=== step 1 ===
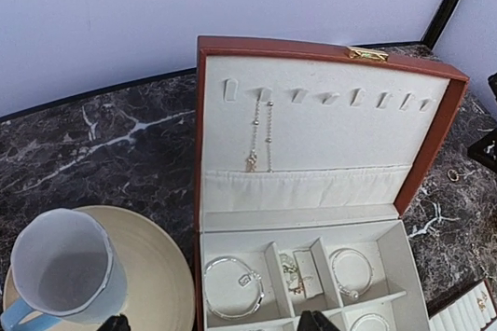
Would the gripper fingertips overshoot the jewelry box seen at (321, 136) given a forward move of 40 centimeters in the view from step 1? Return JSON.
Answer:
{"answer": true}
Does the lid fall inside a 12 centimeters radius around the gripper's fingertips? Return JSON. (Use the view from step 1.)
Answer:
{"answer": false}
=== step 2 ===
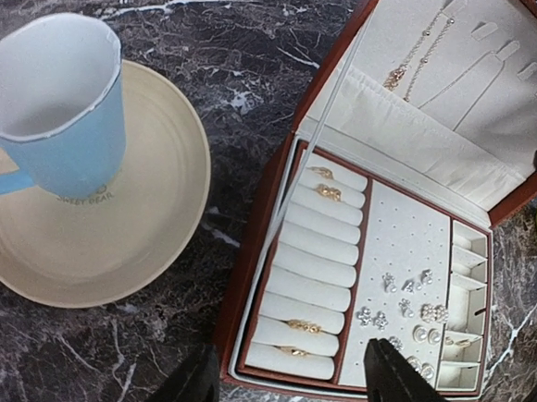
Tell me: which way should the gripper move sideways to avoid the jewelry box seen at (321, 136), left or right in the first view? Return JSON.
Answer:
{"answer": "left"}
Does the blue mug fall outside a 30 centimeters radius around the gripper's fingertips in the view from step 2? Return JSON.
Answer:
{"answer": false}
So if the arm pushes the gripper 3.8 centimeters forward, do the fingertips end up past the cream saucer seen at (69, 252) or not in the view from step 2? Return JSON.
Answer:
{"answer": false}
